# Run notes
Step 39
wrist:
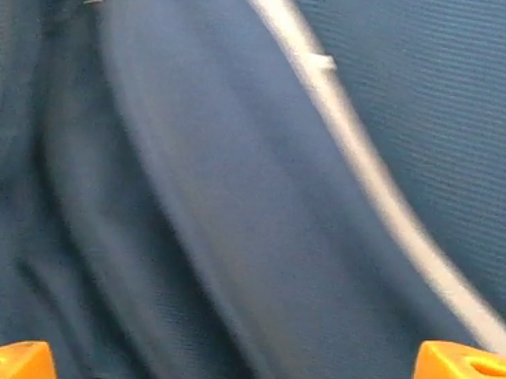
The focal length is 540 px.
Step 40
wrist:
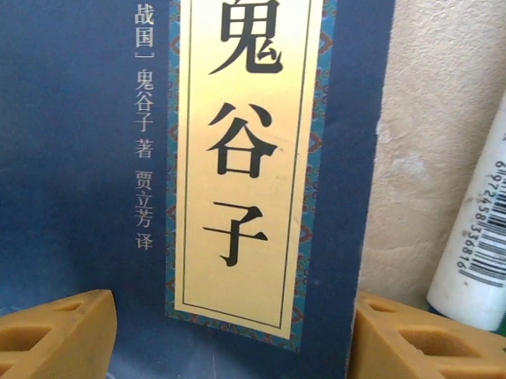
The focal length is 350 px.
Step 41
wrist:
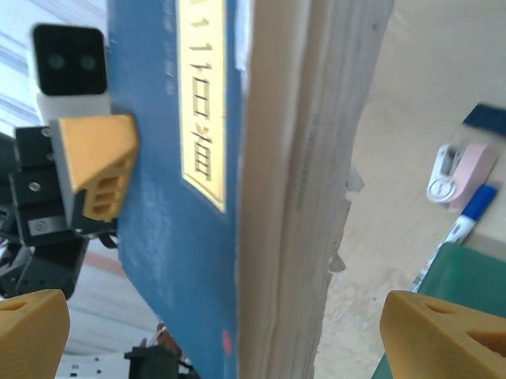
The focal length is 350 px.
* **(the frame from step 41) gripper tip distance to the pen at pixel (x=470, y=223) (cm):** 30.7
